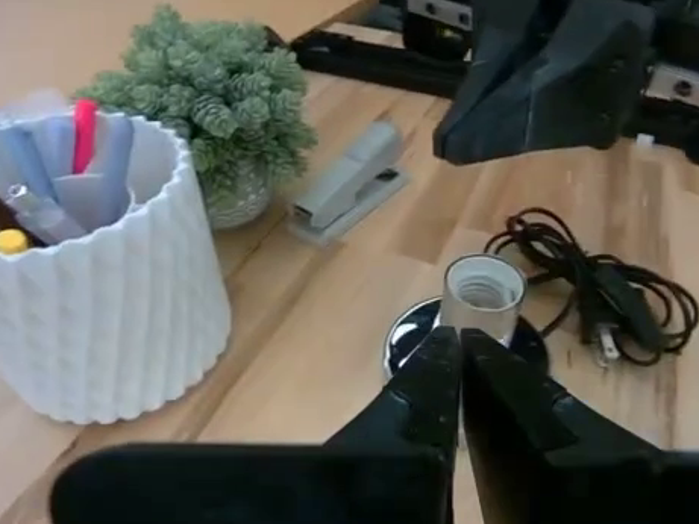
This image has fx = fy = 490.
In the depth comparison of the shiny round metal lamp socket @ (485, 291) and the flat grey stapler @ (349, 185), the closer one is the shiny round metal lamp socket.
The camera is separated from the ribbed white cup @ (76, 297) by 20.5 centimeters.
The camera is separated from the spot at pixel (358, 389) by 28.0 centimeters.
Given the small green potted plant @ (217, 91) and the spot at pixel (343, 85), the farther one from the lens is the spot at pixel (343, 85).
